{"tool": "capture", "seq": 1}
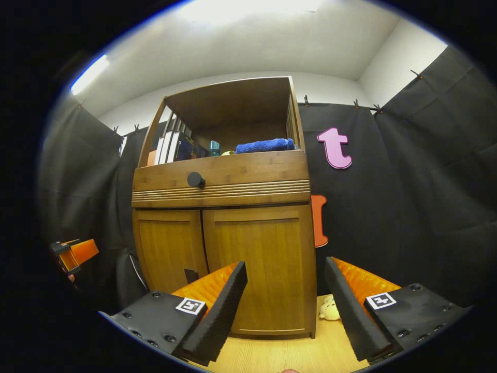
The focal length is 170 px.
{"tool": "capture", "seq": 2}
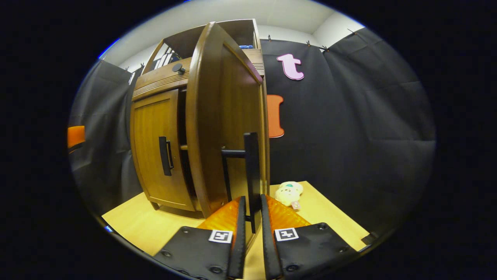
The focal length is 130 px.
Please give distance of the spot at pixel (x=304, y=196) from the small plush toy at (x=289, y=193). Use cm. 11.9
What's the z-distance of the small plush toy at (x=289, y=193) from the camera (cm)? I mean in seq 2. 63.0
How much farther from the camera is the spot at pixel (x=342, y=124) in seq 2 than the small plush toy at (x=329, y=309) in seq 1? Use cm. 25.5
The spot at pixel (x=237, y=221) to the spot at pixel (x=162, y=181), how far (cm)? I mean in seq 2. 44.9
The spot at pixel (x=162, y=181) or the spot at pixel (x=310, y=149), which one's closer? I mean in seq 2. spot at pixel (x=162, y=181)
